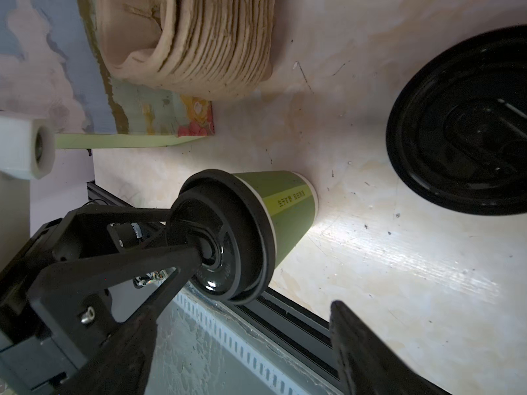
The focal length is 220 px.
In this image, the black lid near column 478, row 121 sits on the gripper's right.
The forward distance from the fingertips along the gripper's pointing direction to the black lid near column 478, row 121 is 7 centimeters.
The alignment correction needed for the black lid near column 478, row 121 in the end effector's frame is 14 centimeters to the right and 6 centimeters up.
